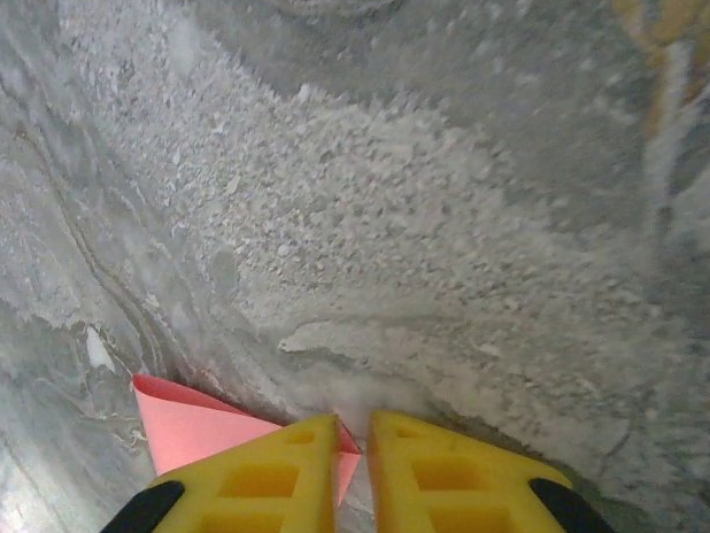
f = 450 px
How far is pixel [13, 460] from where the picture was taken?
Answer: 31.2 cm
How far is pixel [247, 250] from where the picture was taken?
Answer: 10.7 cm
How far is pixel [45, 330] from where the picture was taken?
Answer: 20.9 cm
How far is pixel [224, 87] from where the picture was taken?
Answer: 9.9 cm
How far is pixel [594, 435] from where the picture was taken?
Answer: 6.8 cm
